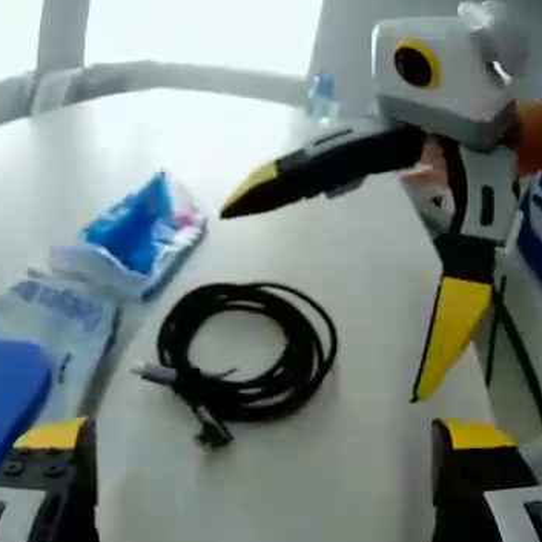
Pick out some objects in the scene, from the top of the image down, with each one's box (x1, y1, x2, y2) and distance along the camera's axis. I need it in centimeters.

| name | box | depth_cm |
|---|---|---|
| chair | [31, 69, 81, 115] | 88.4 |
| clear plastic bottle | [306, 71, 336, 123] | 121.4 |
| blue and white plastic bag | [49, 170, 207, 299] | 25.6 |
| coiled black cable | [135, 283, 338, 448] | 16.4 |

